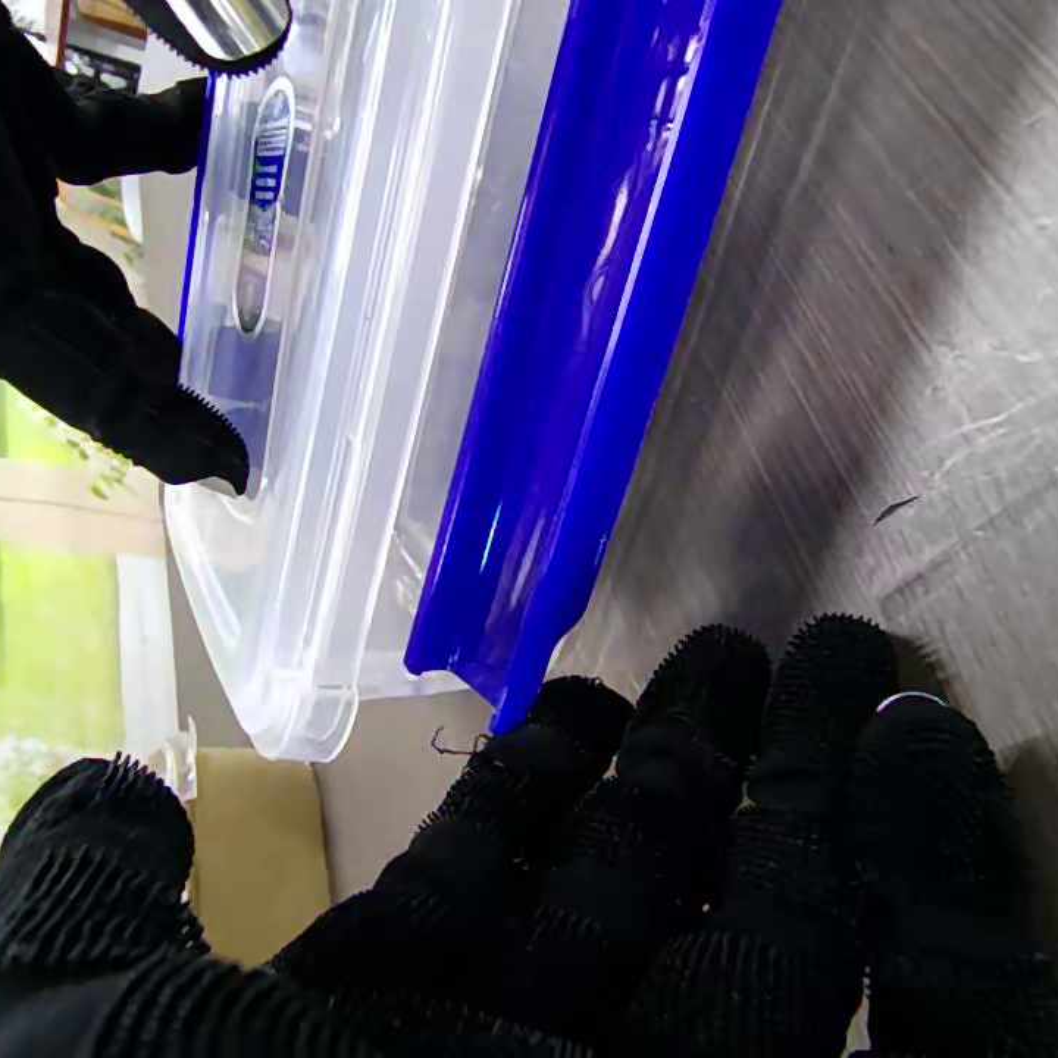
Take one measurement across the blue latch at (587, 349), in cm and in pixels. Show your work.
Actual size: about 2.8 cm
Endpoints: (494, 321), (667, 373)
Apparent size = sqrt((667 - 494)^2 + (373 - 321)^2) = 181 px
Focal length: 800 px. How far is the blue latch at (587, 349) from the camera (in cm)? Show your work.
Depth = focal length * actual size / apparent size = 800 * 2.8 / 181 = 12.4 cm
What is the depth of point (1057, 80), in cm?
10.3
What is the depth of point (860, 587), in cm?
12.5
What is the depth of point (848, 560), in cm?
12.7
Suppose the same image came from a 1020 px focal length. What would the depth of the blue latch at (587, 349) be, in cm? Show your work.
Depth = focal length * actual size / apparent size = 1020 * 2.8 / 181 = 15.8 cm
